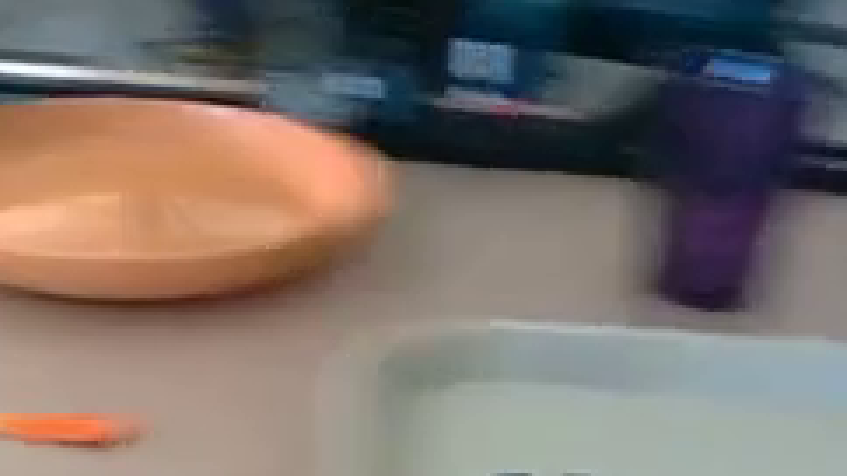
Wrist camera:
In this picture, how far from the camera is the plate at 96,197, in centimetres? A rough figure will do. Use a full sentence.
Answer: The distance from the camera to the plate at 96,197 is 60 centimetres.
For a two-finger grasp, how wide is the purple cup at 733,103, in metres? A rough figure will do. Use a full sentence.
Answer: A grasp on the purple cup at 733,103 requires a jaw opening of about 0.06 metres.
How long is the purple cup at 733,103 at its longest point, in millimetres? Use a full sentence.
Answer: Along its longest axis, the purple cup at 733,103 measures 116 millimetres.
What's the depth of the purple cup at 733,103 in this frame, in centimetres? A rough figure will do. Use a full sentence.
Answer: The estimated depth of the purple cup at 733,103 from the camera is 52 centimetres.
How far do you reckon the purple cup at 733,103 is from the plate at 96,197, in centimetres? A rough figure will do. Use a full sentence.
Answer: Measured point to point, the purple cup at 733,103 and the plate at 96,197 are 33 centimetres apart.
